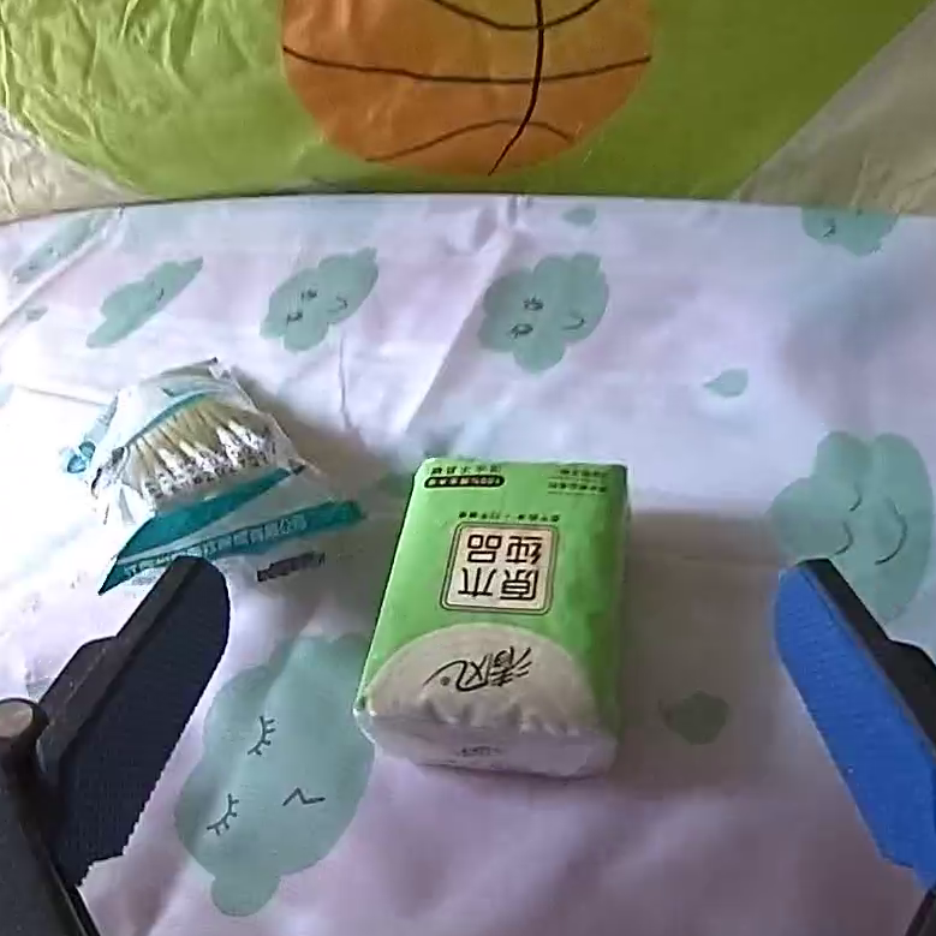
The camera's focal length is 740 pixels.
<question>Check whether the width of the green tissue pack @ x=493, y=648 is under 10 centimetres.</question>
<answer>yes</answer>
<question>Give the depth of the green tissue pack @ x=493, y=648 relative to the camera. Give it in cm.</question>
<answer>13.2 centimetres</answer>
